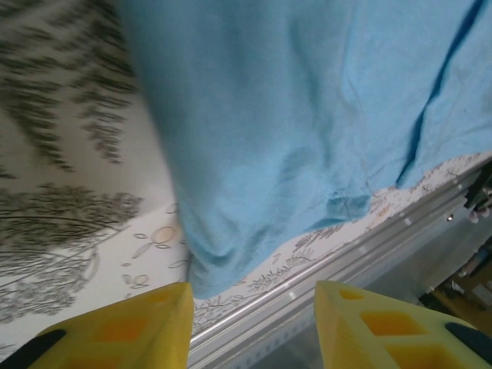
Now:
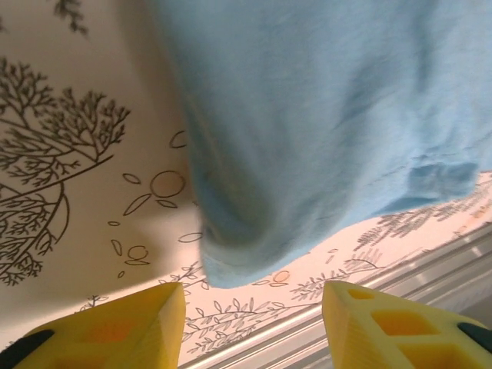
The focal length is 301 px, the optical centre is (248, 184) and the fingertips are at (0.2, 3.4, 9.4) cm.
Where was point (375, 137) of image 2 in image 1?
[302, 189]
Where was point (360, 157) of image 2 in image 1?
[292, 202]
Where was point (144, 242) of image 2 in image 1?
[145, 272]
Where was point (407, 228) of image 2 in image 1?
[330, 231]
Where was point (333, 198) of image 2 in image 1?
[276, 228]
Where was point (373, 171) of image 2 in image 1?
[302, 206]
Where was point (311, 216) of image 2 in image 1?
[262, 241]
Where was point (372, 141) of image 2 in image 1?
[300, 192]
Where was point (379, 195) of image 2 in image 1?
[307, 220]
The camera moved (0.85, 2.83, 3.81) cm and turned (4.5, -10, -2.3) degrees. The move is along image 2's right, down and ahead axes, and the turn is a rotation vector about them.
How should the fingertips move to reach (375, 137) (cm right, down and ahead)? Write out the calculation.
Same point in image 1: (302, 189)
Lens distortion: small
With the camera's turn undone = (302, 189) rotated by (-4.5, 10, 2.3) degrees = (358, 217)
Disparity in y = 217 - 137 = 80 px
Pixels from centre = 217 - 184 = 33 px
Depth = (focal length * move down - pixels from centre * move ahead) / disparity = (301 * 2.83 - 33 * 3.81) / 80 = (851.83 - 125.73) / 80 = 726.1 / 80 = 9.1 cm
Right of the camera = (x - centre x) * depth / focal length = (375 - 248) * 9.1 / 301 = 3.8 cm
Down from the camera = (y - centre y) * depth / focal length = (137 - 184) * 9.1 / 301 = -1.4 cm
From the fingertips = (right, down, depth) - fingertips = (3.8, -1.4, 9.1) - (0.2, 3.4, 9.4) = (3.6, -4.8, -0.3) cm
Between the fingers? no
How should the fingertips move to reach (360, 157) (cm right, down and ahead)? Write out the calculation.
Same point in image 1: (292, 202)
Lens distortion: small
With the camera's turn undone = (292, 202) rotated by (-4.5, 10, 2.3) degrees = (347, 230)
Disparity in y = 230 - 157 = 73 px
Pixels from centre = 230 - 184 = 46 px
Depth = (focal length * move down - pixels from centre * move ahead) / disparity = (301 * 2.83 - 46 * 3.81) / 73 = (851.83 - 175.26) / 73 = 676.57 / 73 = 9.3 cm
Right of the camera = (x - centre x) * depth / focal length = (360 - 248) * 9.3 / 301 = 3.5 cm
Down from the camera = (y - centre y) * depth / focal length = (157 - 184) * 9.3 / 301 = -0.8 cm
From the fingertips = (right, down, depth) - fingertips = (3.5, -0.8, 9.3) - (0.2, 3.4, 9.4) = (3.3, -4.2, -0.1) cm
Between the fingers? no
